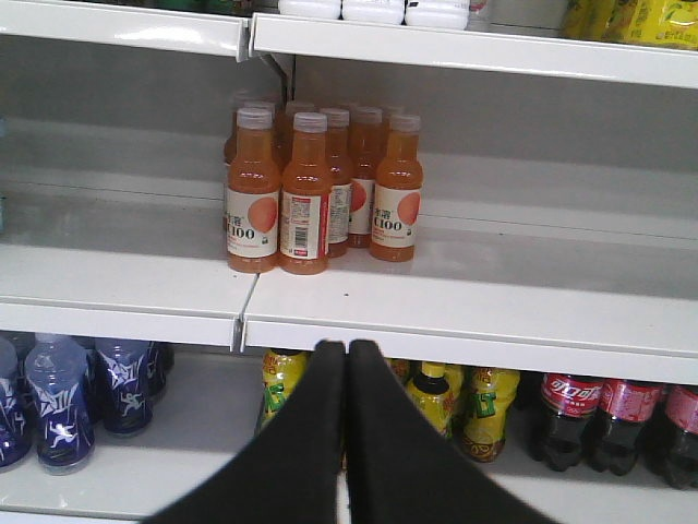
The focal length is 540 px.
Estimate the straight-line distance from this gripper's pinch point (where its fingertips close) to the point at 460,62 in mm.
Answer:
407

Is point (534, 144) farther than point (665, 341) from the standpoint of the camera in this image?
Yes

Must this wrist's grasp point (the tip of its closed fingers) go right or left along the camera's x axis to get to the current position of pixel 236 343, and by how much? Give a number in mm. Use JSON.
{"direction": "left", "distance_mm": 119}

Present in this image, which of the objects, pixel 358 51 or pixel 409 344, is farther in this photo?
pixel 409 344

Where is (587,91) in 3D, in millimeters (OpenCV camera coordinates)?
(362, -233, 816)

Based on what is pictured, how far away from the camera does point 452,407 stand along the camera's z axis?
715mm

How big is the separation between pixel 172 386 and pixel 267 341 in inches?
16.60

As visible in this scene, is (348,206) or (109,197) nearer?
(348,206)

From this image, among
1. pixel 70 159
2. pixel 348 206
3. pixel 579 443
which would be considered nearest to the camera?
pixel 348 206

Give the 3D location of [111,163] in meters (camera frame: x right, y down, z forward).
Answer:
(-0.374, -0.132, 0.867)

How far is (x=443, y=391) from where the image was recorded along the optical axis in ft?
2.284

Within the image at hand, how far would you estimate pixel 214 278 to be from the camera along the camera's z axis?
0.656 m

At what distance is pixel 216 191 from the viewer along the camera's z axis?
883 millimetres

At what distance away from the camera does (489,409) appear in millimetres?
784

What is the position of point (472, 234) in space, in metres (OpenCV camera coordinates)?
(0.206, -0.019, 0.881)

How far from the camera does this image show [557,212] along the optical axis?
887 mm

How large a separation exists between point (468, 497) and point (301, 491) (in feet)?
0.064

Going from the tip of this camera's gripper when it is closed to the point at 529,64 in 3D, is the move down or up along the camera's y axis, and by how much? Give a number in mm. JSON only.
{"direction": "up", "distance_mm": 186}

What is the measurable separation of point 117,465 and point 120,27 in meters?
0.589

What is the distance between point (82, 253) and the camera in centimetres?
68.9

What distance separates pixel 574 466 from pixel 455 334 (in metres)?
0.412

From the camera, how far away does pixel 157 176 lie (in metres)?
0.874

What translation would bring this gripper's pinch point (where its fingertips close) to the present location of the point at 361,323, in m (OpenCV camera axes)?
(0.016, 0.055, 0.468)

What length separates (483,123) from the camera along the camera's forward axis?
84.0cm

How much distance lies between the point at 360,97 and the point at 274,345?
0.431 meters

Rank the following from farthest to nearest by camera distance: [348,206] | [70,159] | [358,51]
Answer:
[70,159], [348,206], [358,51]

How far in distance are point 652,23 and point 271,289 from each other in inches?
19.49
